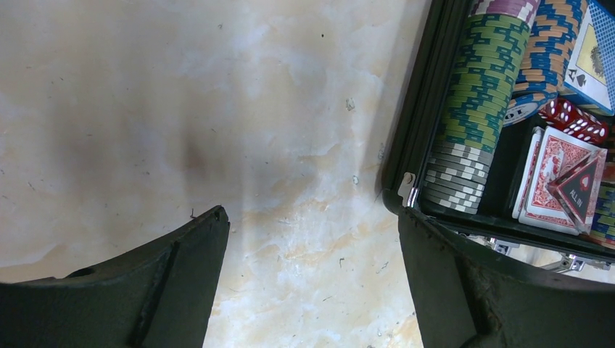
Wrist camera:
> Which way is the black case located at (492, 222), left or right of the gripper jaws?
Right.
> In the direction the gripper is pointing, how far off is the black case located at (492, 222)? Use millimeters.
About 21 mm.
